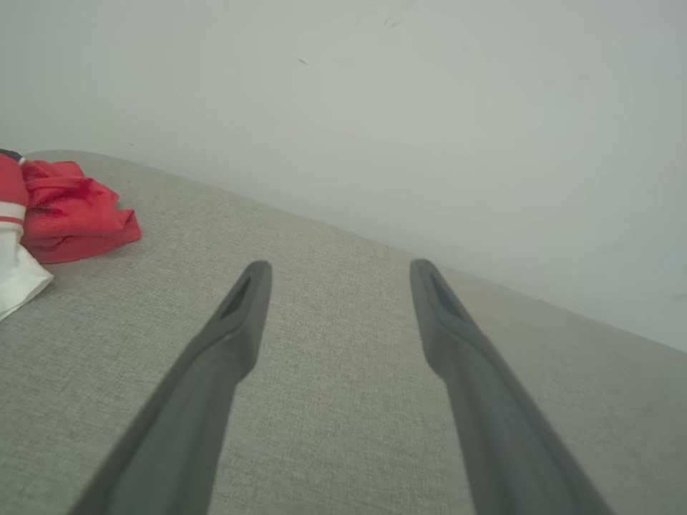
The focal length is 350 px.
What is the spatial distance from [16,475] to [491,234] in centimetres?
68.3

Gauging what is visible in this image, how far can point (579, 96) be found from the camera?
1.705ft

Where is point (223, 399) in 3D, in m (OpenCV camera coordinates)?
(-0.025, 0.030, 0.076)

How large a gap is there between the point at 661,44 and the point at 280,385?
694 millimetres

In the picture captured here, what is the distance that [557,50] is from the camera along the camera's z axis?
1.612ft

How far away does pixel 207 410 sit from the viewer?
0.069 m

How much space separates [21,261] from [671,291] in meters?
1.013

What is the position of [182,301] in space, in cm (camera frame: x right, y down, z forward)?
(-12.9, 3.5, 28.3)

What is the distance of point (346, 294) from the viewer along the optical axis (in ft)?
1.159

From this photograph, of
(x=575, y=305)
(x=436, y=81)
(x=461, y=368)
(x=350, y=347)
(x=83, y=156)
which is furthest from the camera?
(x=575, y=305)

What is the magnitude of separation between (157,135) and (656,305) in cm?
106.0

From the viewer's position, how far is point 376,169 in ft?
2.020

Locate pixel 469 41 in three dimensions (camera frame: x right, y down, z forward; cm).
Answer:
(18.7, -32.2, 49.9)

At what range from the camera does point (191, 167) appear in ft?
2.138

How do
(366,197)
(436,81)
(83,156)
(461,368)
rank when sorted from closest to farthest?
1. (461,368)
2. (83,156)
3. (436,81)
4. (366,197)

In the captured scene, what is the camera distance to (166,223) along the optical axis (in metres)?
0.362

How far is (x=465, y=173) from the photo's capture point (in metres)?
0.603

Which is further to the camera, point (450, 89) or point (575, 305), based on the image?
point (575, 305)

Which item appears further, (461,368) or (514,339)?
(514,339)

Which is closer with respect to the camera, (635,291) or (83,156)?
(83,156)

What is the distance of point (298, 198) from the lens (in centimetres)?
66.2

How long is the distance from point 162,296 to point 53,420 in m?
0.109

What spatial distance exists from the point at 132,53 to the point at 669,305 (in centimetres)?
114.1
